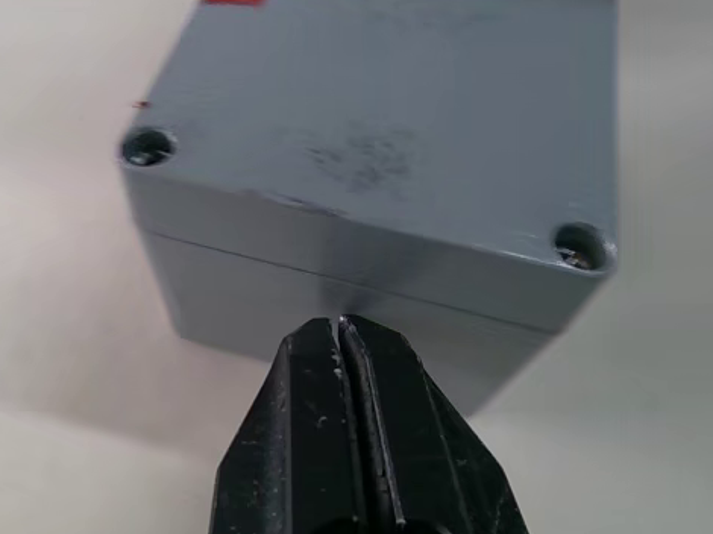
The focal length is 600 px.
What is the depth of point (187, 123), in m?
0.087
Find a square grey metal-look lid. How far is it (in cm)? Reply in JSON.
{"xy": [393, 126], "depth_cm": 8.8}
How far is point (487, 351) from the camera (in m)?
0.095
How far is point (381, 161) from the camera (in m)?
0.084
